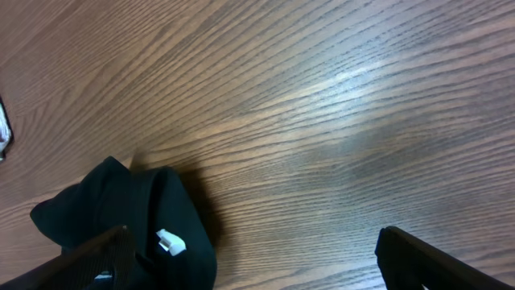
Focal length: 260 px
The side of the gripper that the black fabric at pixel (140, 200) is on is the left.
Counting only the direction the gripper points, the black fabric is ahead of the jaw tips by 141 mm.
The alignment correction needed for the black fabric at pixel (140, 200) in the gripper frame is 116 mm left and 89 mm down.
